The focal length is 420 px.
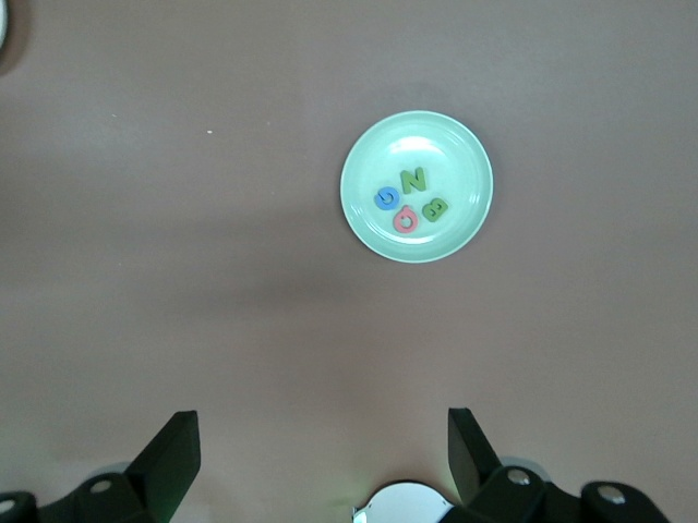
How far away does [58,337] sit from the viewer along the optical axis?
0.672 metres

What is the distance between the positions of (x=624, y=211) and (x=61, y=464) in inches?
39.16

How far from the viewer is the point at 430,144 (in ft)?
1.828

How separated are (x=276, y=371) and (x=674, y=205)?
0.615m

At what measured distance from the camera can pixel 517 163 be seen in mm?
561

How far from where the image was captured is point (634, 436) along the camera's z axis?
66.0 centimetres

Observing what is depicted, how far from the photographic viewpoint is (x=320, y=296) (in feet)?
2.061

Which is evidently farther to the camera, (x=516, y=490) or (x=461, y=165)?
(x=461, y=165)

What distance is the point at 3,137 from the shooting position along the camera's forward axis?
23.25 inches

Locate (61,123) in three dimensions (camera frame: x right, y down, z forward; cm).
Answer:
(-40.3, -19.4, 58.1)

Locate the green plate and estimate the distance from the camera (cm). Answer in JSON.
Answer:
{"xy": [469, 219], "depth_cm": 57.3}

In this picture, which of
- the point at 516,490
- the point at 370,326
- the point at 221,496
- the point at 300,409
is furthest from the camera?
the point at 221,496

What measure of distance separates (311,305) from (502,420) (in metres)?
0.353

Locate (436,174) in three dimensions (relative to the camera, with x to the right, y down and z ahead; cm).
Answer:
(11.5, -11.9, 56.8)

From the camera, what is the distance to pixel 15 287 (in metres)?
0.652

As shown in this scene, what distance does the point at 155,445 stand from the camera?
12.3cm

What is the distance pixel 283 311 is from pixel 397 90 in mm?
350

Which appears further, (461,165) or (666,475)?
(666,475)
